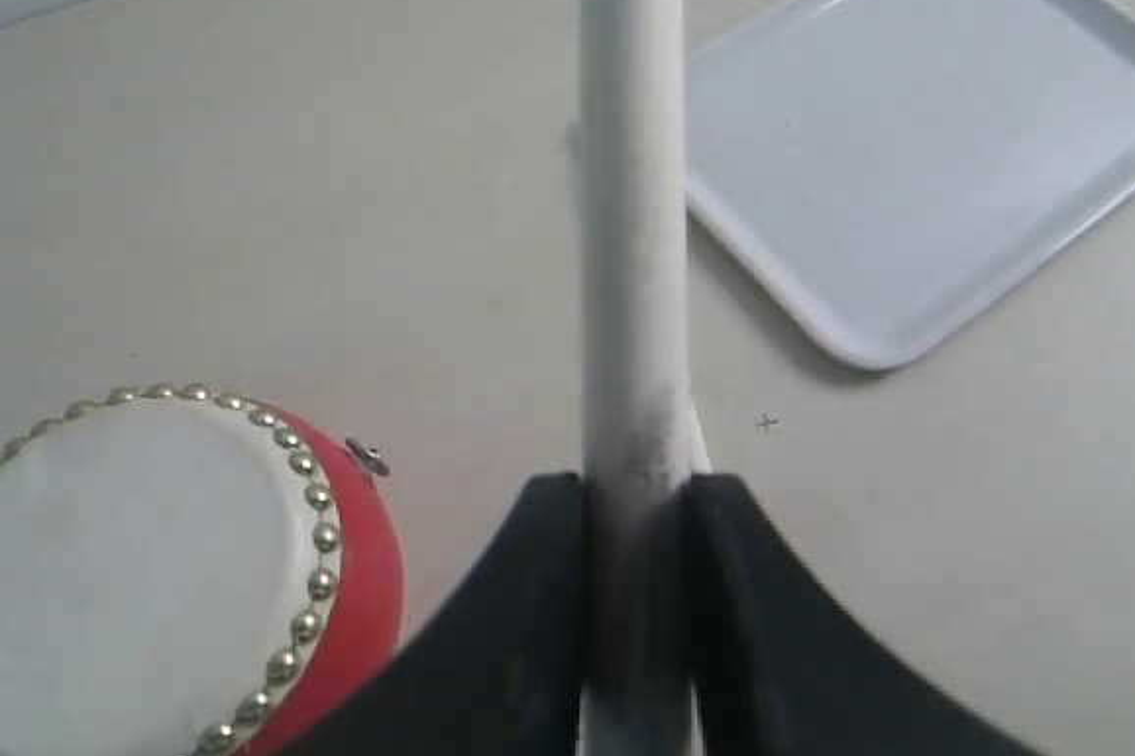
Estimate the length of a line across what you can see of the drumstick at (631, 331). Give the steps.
True size ~ 1.2 cm
Opposite edges: (584, 332), (685, 331)
Size in pixels = sqrt((685 - 584)**2 + (332 - 331)**2) = 101 px
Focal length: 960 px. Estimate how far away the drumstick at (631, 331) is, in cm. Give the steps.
Distance = focal length * true size / size in pixels = 960 * 1.2 / 101 = 11.4 cm
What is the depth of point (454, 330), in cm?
43.4
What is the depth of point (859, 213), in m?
0.465
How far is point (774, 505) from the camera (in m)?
0.395
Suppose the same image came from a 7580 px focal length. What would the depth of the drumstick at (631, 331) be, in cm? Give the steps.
Distance = focal length * true size / size in pixels = 7580 * 1.2 / 101 = 90.1 cm
